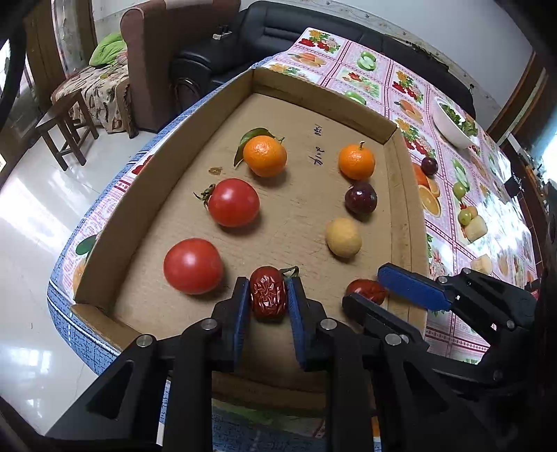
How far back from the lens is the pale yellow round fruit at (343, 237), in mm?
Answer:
136 mm
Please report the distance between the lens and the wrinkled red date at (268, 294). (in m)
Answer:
0.113 m
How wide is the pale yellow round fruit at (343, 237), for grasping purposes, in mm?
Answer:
25 mm
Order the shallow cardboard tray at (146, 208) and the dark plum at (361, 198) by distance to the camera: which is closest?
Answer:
The shallow cardboard tray
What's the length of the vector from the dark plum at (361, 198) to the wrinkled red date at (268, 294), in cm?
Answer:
10.5 cm
